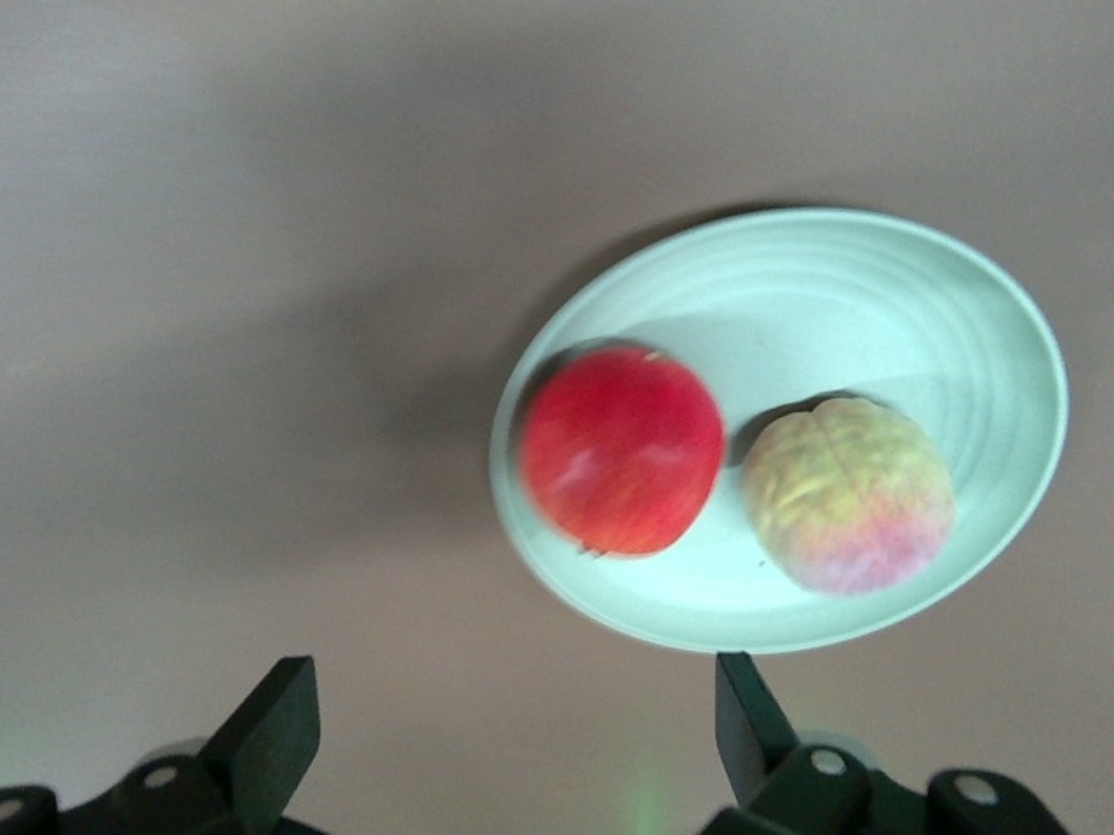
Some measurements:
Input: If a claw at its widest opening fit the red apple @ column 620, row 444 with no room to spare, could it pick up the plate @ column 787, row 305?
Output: no
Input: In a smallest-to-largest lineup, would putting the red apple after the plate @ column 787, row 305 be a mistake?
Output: yes
